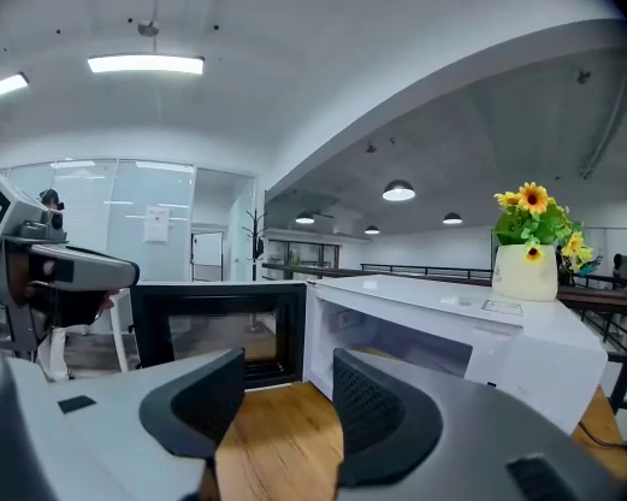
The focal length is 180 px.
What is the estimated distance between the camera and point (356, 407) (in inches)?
2.66

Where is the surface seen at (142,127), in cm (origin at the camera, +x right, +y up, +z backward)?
(-226.0, 178.6, -160.1)

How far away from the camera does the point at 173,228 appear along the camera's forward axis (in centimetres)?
195.7

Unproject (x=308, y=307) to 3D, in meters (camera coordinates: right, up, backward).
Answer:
(-0.008, -0.116, -0.359)

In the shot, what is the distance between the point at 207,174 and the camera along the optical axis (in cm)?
229.4

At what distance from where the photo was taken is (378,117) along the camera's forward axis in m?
1.173

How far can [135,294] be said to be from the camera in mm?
217

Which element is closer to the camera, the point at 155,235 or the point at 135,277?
the point at 135,277

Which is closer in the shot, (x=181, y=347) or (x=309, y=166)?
(x=181, y=347)

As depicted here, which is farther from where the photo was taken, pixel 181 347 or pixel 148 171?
pixel 148 171

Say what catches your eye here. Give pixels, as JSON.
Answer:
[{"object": "microwave", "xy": [468, 320]}]

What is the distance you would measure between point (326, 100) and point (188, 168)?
1.925m

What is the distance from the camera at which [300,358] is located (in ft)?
1.143

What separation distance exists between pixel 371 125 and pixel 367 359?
162.4 centimetres

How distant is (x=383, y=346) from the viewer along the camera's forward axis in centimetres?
49.5

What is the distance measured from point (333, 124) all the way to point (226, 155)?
164.3 centimetres

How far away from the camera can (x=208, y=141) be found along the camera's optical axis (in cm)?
212.8

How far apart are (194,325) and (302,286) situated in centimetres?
22.5
